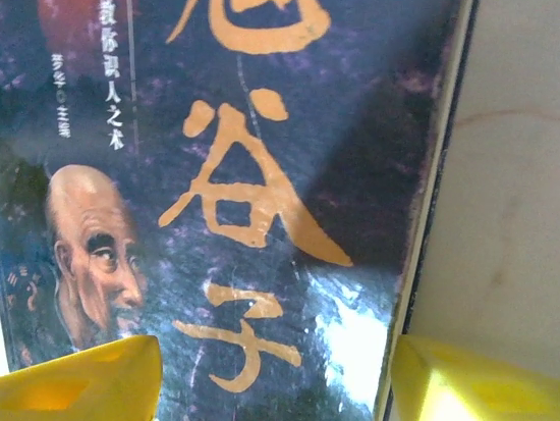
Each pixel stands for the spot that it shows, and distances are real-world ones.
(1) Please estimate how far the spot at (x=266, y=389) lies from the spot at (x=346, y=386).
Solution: 2.1 cm
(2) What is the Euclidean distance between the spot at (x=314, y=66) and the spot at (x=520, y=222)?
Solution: 5.1 cm
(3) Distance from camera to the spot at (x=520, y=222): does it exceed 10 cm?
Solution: no
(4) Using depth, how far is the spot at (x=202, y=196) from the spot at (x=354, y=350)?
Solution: 5.0 cm
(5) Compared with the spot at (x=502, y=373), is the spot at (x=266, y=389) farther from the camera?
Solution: yes
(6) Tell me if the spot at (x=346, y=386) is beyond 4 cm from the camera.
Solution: yes
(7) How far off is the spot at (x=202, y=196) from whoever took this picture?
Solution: 9.5 cm
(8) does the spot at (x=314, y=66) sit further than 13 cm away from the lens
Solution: no
